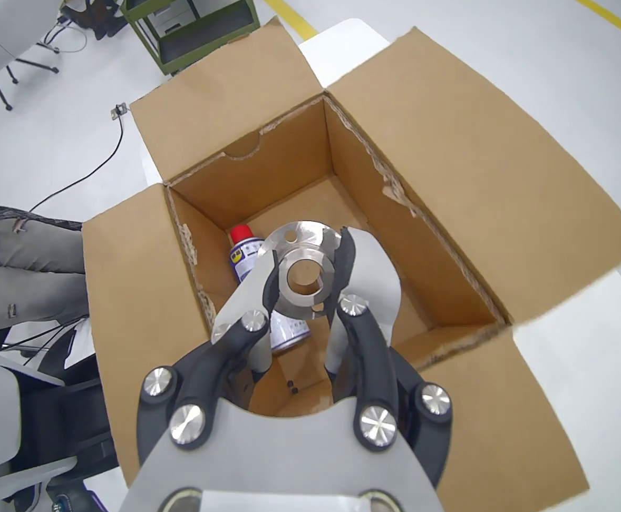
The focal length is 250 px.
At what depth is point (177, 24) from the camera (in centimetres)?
146.4

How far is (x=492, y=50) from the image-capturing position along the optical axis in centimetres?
128.9

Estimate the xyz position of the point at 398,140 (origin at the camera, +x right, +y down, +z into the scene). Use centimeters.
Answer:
(8.5, -11.1, 24.6)

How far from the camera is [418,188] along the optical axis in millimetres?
231

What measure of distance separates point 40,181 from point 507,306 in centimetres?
230.8

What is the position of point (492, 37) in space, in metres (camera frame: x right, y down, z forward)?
(1.016, -1.211, 1.318)

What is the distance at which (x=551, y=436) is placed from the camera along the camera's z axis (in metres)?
0.168

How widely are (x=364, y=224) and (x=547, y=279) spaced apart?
0.239 m

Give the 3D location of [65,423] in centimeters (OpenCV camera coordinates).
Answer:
(-62.0, 42.6, 54.8)

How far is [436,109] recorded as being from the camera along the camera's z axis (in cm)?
24.2

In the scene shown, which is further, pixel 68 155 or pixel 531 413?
pixel 68 155

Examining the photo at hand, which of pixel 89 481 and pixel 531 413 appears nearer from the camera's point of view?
pixel 531 413

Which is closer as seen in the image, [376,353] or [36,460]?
[376,353]

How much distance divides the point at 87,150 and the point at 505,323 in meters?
2.129

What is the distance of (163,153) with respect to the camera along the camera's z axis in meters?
0.303

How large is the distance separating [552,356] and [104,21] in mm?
3302

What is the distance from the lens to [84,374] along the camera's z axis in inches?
26.57

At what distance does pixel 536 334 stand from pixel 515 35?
1.853 m

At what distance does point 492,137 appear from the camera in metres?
0.222

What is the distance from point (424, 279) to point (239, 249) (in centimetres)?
24.4

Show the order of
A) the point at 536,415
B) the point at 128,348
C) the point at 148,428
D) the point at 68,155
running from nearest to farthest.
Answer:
1. the point at 148,428
2. the point at 536,415
3. the point at 128,348
4. the point at 68,155

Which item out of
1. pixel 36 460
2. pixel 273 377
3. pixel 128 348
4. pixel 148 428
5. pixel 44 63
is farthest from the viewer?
pixel 44 63

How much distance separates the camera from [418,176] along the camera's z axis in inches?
9.19
